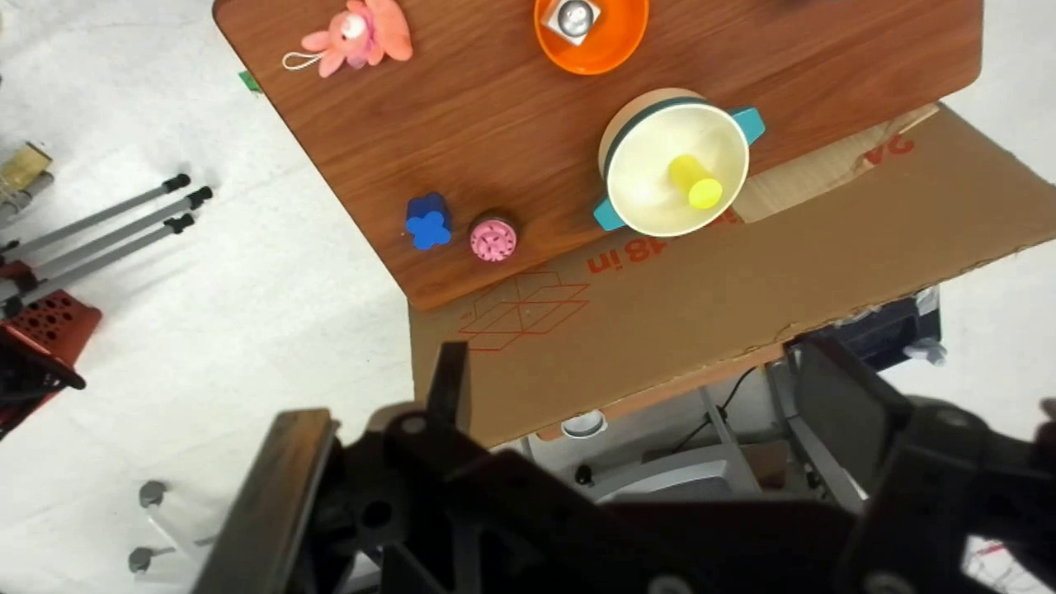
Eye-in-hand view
If the blue block @ (426, 209) stays put and the yellow cylinder @ (702, 188) is nudged so they touch, which way is the yellow cylinder @ (702, 188) nudged, right or left, as the camera sees it?
A: left B: right
=> A: left
After a horizontal flip (left swapped with right), which half of the image would the yellow cylinder @ (702, 188) be in, left or right?
A: right B: left
=> B: left
